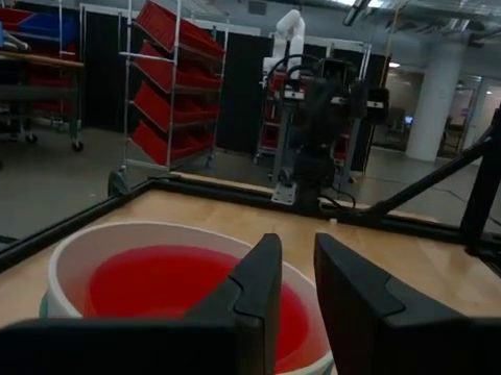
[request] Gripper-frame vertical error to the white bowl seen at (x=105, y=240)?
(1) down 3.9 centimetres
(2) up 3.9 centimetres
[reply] (1)
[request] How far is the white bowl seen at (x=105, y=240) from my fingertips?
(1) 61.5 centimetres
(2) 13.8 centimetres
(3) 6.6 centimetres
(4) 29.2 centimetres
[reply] (2)
